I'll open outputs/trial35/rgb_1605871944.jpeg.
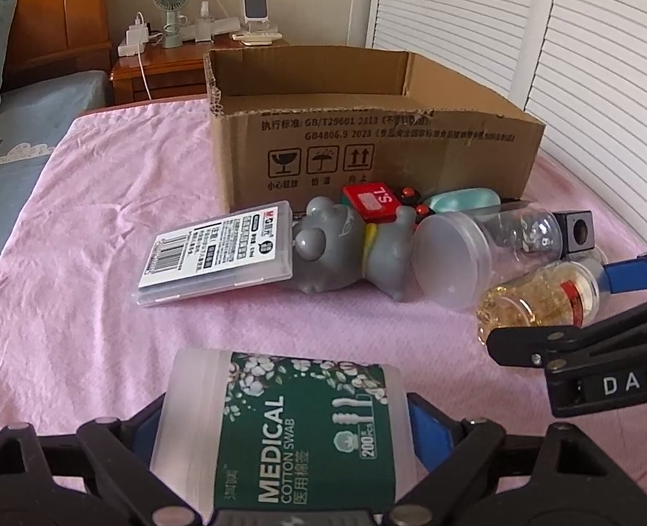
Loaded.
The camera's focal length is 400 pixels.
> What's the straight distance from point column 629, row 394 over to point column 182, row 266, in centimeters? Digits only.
20.3
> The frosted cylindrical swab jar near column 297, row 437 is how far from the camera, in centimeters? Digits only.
11.0
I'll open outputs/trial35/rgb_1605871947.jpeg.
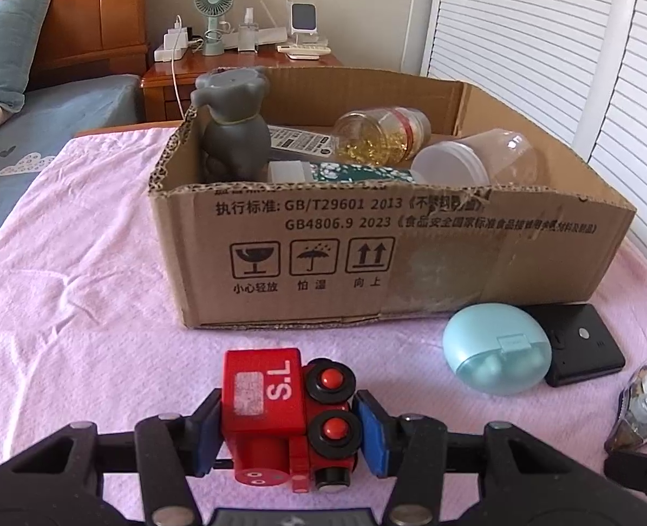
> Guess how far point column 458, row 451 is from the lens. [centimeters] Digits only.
8.9
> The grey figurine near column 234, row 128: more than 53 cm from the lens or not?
no
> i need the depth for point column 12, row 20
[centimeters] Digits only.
60.9
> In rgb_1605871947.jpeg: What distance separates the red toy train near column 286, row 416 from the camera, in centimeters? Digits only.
12.1
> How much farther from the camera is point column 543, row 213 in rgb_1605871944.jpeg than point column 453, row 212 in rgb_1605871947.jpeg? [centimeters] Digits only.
6.8
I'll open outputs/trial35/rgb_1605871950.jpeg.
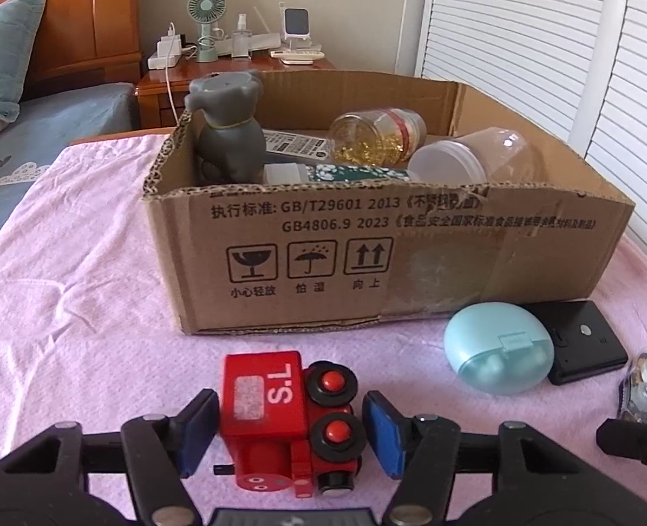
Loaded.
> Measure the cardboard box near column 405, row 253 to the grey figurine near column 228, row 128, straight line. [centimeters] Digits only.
12.6
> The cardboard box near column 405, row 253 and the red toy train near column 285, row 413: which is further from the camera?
cardboard box
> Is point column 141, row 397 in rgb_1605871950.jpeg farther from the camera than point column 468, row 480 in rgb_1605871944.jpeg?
yes
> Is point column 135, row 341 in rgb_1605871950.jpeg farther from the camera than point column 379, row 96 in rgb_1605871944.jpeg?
no
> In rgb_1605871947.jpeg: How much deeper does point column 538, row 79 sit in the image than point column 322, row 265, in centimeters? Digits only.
51.9
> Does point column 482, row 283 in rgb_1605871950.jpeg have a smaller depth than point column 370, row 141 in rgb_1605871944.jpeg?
yes
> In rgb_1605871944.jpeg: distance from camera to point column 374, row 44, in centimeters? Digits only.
123.7
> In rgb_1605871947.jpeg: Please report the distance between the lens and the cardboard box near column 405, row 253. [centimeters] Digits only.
17.3
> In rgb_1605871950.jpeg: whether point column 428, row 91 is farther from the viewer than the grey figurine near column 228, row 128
yes
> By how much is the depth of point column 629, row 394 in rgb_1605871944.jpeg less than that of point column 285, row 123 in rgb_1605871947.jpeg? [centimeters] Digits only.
27.6
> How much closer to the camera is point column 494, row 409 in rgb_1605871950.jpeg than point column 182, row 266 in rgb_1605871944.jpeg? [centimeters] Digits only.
3.6
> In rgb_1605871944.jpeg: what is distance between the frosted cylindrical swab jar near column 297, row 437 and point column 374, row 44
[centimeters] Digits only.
139.8
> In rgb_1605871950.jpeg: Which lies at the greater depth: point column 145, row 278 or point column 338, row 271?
point column 145, row 278
